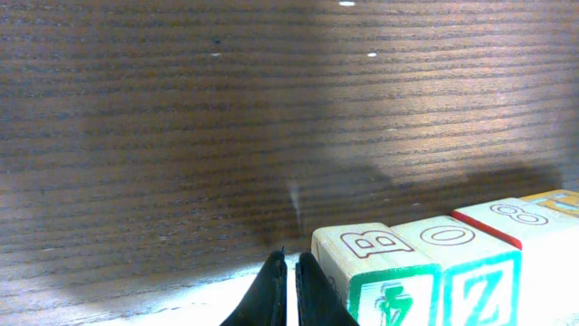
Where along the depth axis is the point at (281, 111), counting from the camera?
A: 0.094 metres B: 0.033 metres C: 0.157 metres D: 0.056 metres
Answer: A
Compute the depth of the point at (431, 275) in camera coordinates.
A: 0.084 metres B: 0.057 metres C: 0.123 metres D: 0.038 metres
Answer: A
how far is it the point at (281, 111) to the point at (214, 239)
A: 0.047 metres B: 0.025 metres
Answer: A
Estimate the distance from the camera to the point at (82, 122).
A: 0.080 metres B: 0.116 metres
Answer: A
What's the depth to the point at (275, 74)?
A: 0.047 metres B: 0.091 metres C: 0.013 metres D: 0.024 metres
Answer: B
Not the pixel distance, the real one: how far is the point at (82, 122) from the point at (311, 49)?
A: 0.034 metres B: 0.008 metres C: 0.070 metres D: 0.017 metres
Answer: C
